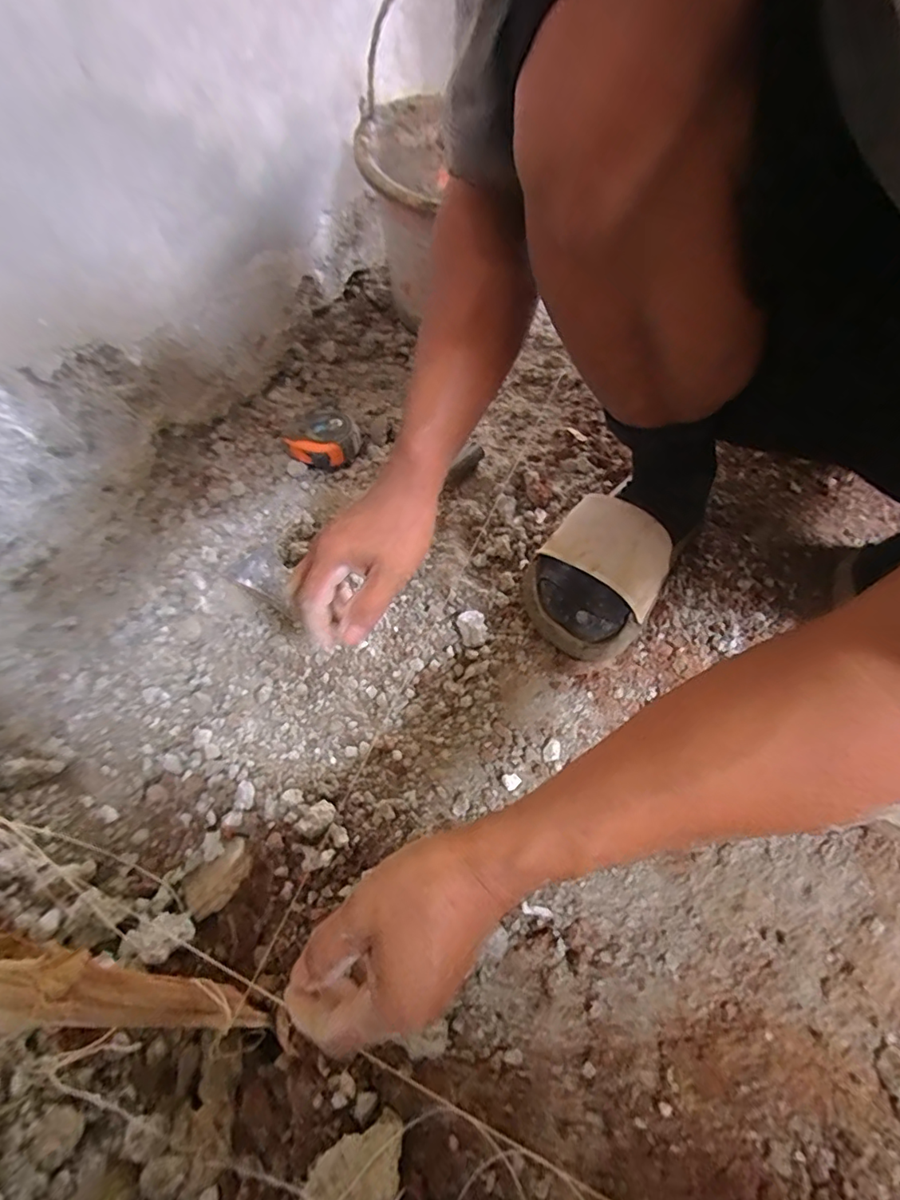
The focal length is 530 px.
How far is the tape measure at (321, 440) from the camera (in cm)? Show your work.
Opposite edges: (282, 440), (361, 440)
Actual size ~ 8.9 cm
Size in the image = 361 - 282 = 79 px
Distance = focal length * actual size / size in the image = 530 * 8.9 / 79 = 59.7 cm
